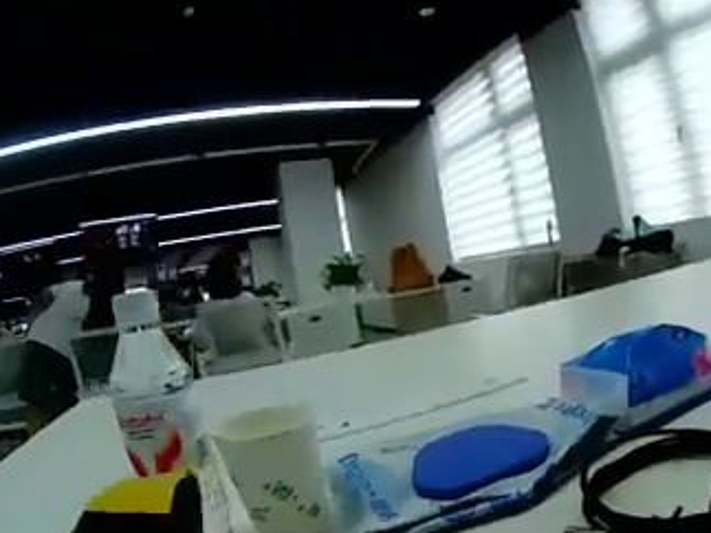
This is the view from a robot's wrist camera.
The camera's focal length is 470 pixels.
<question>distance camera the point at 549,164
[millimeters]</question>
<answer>Roughly 3582 millimeters.</answer>
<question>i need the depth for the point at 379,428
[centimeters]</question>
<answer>Estimated at 49.3 centimeters.</answer>
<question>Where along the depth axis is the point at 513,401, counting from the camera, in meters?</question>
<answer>Roughly 0.481 meters.</answer>
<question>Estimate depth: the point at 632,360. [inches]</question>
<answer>About 13.1 inches from the camera.</answer>
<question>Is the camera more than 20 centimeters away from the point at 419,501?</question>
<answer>yes</answer>
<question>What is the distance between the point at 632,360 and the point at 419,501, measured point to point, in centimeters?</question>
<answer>My estimate is 21.0 centimeters.</answer>
